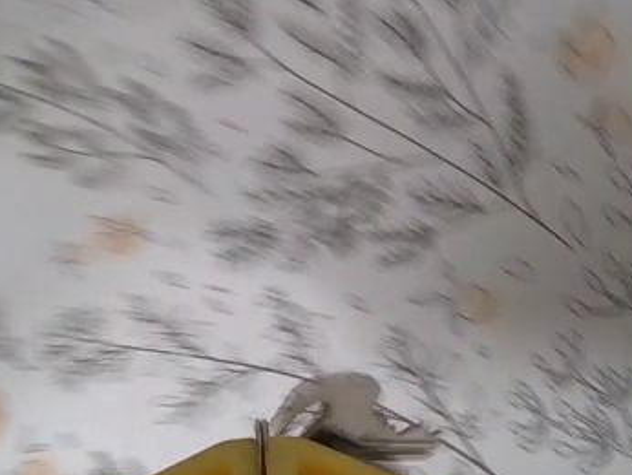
- Determine whether the spot at pixel <57, 200> is positioned at a distance of less than 3 inches from the camera. (yes/no)
- no
- Determine whether the small silvery key @ <349, 408> is positioned at a distance of less than 3.7 inches from the camera. (yes/no)
- no
- Determine whether the spot at pixel <525, 205> is positioned at a distance of less than 10 inches from the camera. (yes/no)
- yes
- Determine whether the spot at pixel <137, 68> is positioned at a distance of less than 5 inches from the camera. (yes/no)
- no
- Determine whether the spot at pixel <411, 94> is positioned at a distance of less than 10 inches from the camera. (yes/no)
- yes
- Determine whether the spot at pixel <499, 307> is positioned at a distance of less than 20 inches from the camera. (yes/no)
- yes
- In this picture, how far from the camera is the spot at pixel <484, 433>?
- 7.1 inches
